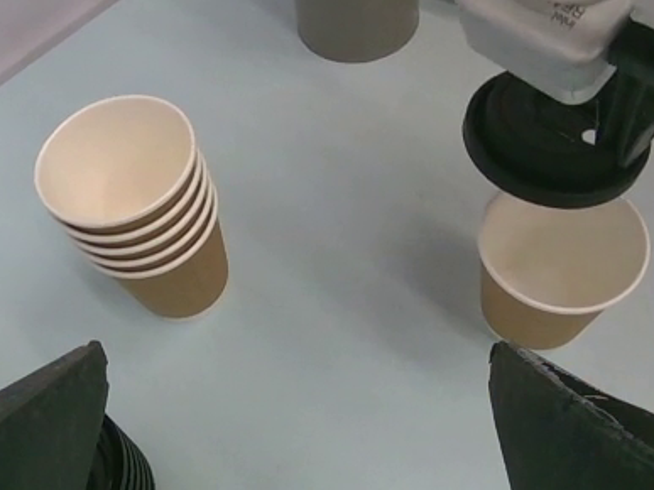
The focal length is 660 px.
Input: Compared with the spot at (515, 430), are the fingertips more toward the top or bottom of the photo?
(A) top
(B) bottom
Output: (A) top
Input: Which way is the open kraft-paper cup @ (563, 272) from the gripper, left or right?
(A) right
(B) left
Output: (A) right
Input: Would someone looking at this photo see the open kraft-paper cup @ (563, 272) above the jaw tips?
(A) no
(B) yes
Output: (B) yes
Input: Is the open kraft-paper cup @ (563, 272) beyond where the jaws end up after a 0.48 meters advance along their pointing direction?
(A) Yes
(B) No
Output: (B) No
